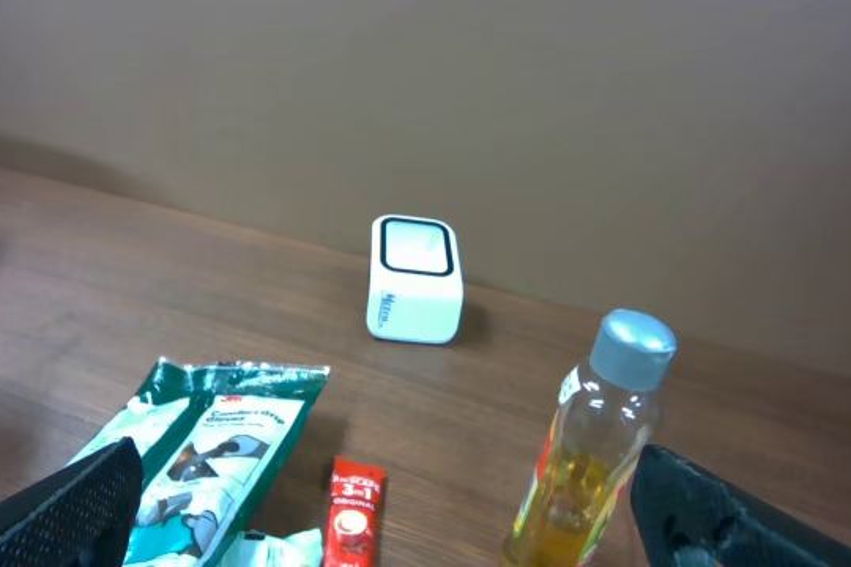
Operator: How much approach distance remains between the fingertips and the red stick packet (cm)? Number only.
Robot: 15.9
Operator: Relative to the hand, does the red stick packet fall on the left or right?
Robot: left
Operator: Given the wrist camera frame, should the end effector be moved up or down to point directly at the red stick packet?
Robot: down
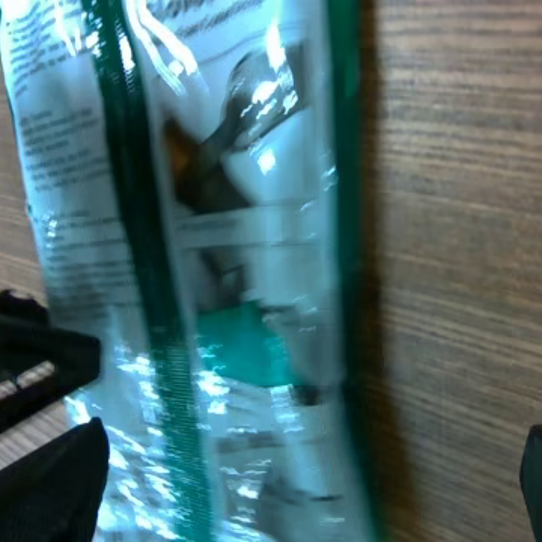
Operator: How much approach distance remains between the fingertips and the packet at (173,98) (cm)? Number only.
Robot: 6.7
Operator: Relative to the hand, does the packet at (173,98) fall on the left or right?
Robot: left
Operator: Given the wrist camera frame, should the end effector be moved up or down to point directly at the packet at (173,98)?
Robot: up
